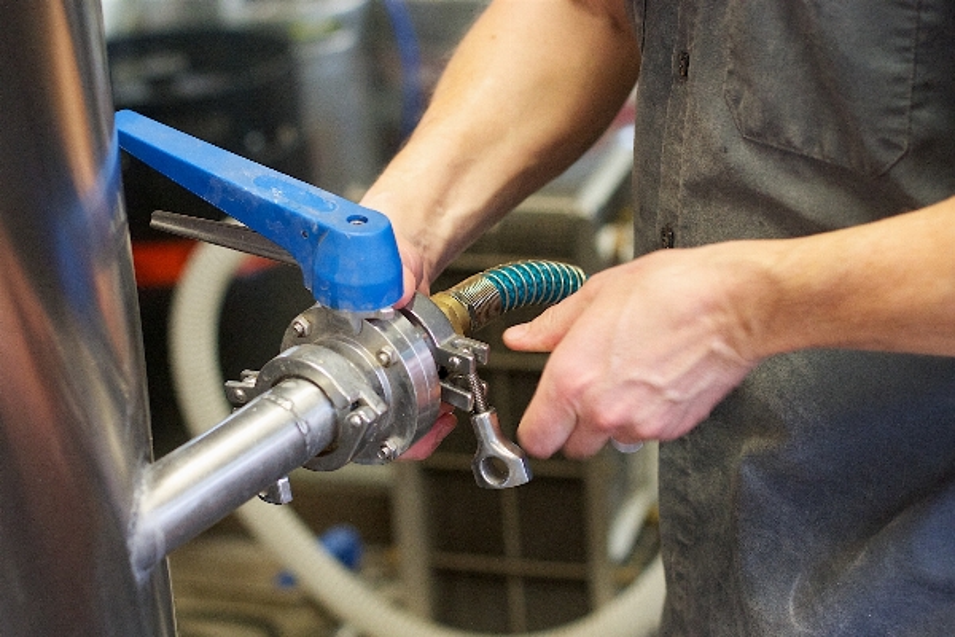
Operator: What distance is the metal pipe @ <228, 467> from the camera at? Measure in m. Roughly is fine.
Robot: It's about 0.60 meters away.
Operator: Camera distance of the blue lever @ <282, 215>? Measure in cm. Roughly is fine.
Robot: It's 67 centimeters away.
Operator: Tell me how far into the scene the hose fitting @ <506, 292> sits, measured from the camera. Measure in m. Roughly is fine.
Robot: It's roughly 0.76 meters from the lens.
